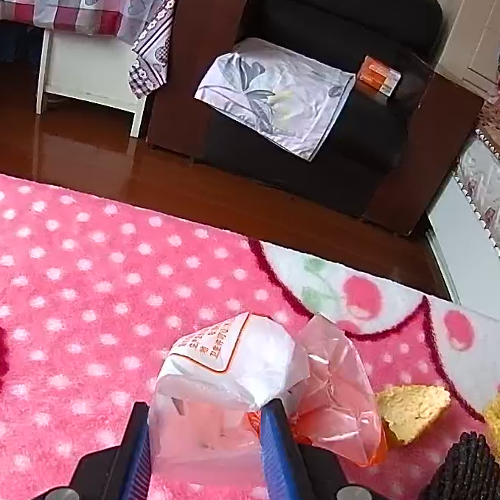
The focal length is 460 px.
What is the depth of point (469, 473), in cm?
19.3
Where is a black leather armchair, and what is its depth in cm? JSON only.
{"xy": [322, 5], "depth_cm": 140.3}
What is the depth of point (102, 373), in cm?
20.5
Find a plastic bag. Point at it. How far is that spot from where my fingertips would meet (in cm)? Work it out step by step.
Where the fingertips would meet: pixel (209, 419), depth ≈ 13.1 cm
Plastic bag: pixel (220, 375), depth ≈ 12.7 cm
Forward = object depth - fingertip depth = 12.7 - 13.1 = -0.4 cm
Right of the fingertips ≈ 0.3 cm
Down from the fingertips ≈ -1.4 cm
Total distance = sqrt(forward^2 + right^2 + down^2) = sqrt((-0.4)^2 + 0.3^2 + (-1.4)^2) = 1.5 cm
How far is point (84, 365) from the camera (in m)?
0.205
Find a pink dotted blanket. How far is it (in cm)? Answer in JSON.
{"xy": [2, 345], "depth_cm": 19.9}
